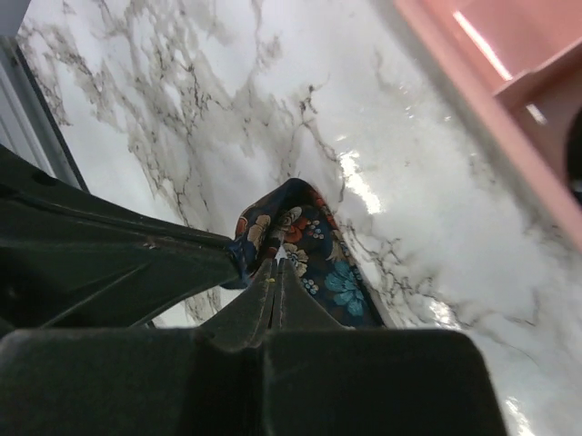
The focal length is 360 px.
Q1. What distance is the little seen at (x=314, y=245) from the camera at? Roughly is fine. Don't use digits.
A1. Nineteen centimetres.

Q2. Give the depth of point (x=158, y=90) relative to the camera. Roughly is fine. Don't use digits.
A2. Twenty-five centimetres.

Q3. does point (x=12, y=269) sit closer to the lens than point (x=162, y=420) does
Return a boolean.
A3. False

